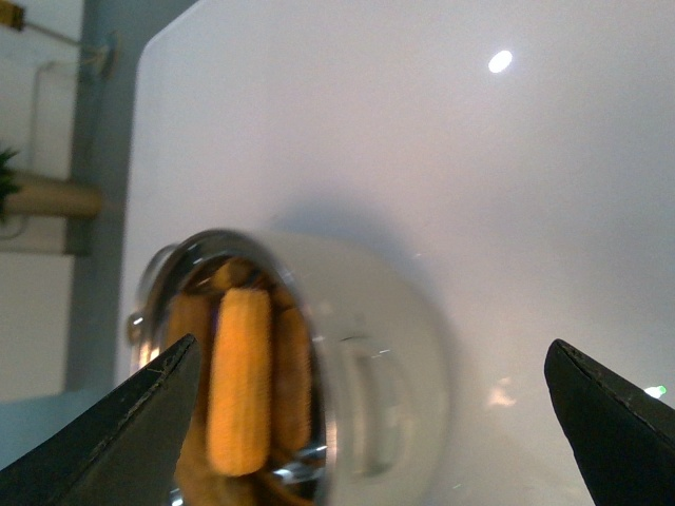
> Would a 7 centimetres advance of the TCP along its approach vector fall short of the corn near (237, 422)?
yep
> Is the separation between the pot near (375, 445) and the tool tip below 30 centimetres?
yep
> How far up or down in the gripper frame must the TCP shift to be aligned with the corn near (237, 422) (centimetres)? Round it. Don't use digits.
twenty centimetres down
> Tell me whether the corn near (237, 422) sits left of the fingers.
yep
